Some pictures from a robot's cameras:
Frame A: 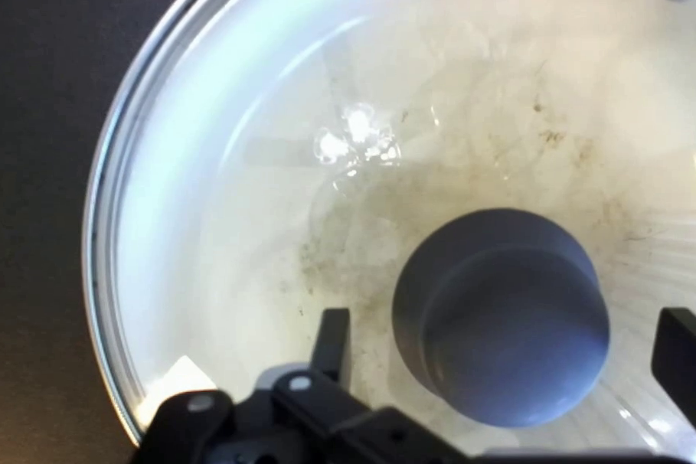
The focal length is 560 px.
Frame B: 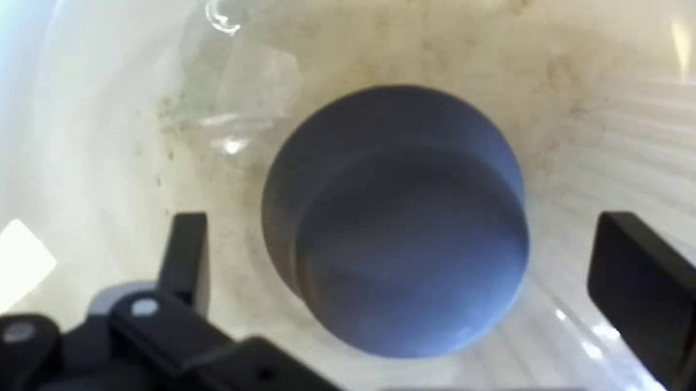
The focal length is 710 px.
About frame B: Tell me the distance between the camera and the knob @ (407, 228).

About 6.1 inches

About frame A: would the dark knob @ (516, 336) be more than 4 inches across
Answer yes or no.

No

